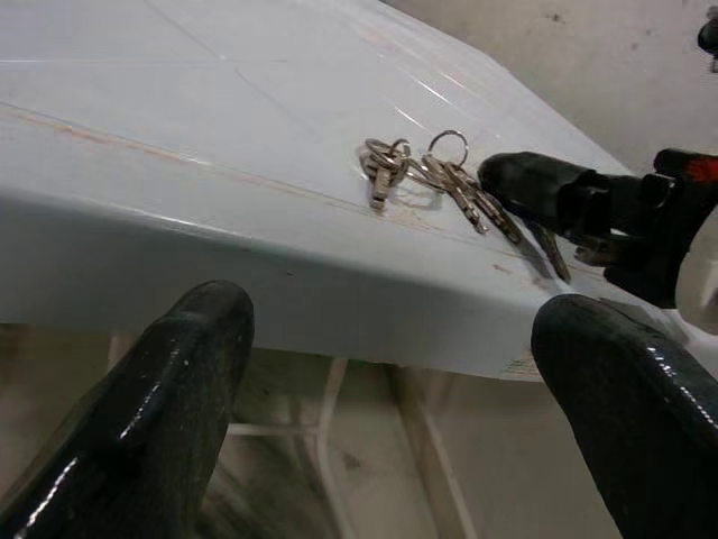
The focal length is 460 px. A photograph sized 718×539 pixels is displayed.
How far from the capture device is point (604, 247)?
0.184 m

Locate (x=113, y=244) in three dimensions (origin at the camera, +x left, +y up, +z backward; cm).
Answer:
(6.2, 0.6, -11.1)

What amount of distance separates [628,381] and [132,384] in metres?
0.073

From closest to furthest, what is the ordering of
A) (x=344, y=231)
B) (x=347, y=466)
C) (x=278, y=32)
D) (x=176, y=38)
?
(x=344, y=231) < (x=176, y=38) < (x=278, y=32) < (x=347, y=466)

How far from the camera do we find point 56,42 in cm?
15.6

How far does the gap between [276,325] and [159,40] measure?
14.7cm

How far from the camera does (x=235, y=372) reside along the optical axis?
0.088 m

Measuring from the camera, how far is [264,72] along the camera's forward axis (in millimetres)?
228

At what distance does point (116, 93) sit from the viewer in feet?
0.484

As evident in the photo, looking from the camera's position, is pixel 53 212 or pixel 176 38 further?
pixel 176 38

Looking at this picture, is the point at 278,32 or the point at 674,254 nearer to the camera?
the point at 674,254

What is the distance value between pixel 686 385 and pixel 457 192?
0.529 feet

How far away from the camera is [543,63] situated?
88.7 cm

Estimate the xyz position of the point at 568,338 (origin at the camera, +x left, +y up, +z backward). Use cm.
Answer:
(-3.9, -1.4, -8.8)

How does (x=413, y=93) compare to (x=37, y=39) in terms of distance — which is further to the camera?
(x=413, y=93)

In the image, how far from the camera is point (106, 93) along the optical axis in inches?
5.69

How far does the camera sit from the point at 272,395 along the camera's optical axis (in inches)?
36.03

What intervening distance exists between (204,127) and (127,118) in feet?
0.083

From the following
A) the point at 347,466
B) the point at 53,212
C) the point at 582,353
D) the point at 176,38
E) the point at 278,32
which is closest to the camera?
the point at 582,353

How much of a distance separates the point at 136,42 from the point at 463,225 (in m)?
0.158

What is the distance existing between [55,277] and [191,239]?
3.4cm

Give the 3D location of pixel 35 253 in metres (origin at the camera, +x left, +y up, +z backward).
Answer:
(0.079, 0.003, -0.106)

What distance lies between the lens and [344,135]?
209mm
